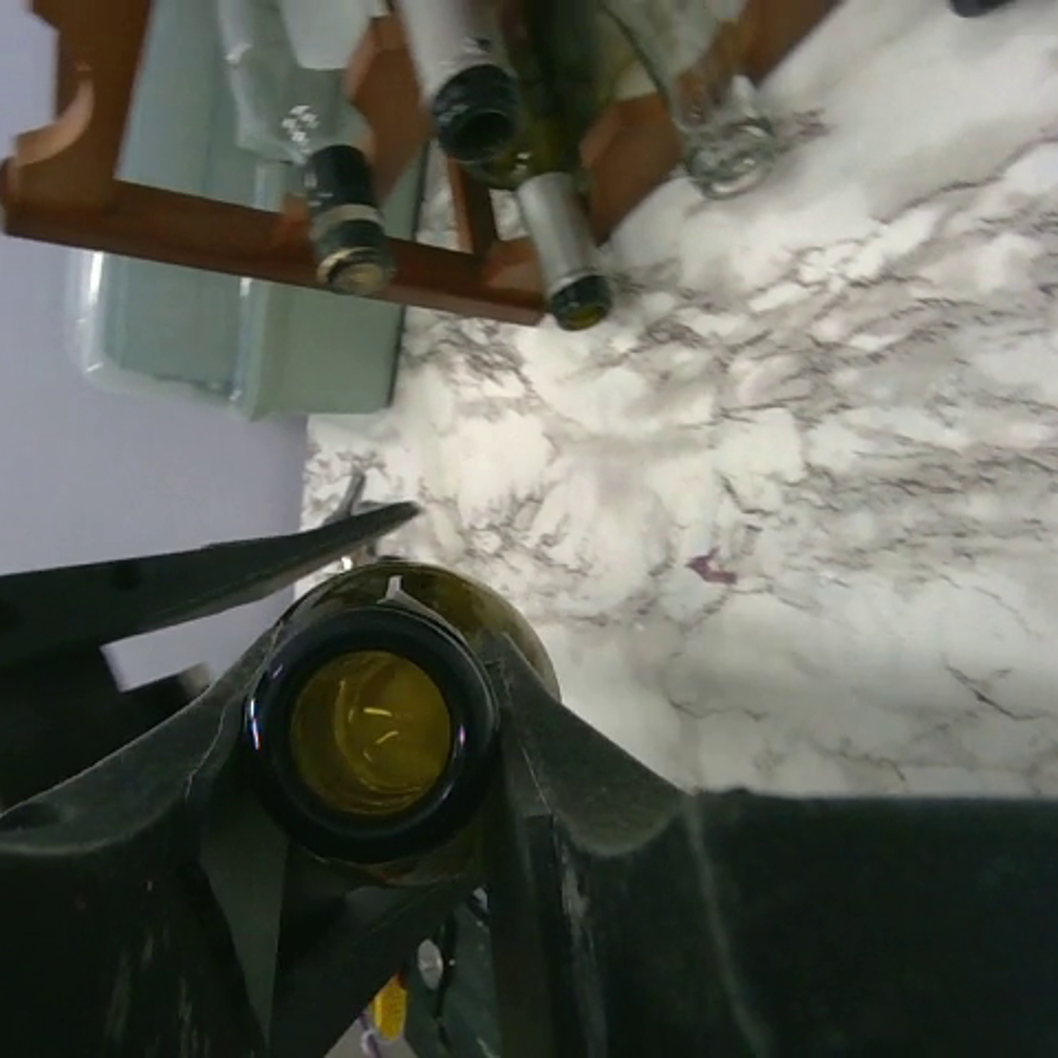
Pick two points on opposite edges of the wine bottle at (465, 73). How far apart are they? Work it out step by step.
Actual span ~ 2.6 cm
Edge pixels: (419, 85), (505, 64)
Span in the image = sqrt((505 - 419)**2 + (85 - 64)**2) = 89 px
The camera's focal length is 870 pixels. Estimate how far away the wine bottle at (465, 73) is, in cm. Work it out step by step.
Depth = focal length * actual span / span in the image = 870 * 2.6 / 89 = 25.4 cm
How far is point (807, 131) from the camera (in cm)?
31.8
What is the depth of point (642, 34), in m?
0.330
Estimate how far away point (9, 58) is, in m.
0.700
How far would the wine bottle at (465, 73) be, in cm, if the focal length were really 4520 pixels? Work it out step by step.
Depth = focal length * actual span / span in the image = 4520 * 2.6 / 89 = 132.0 cm
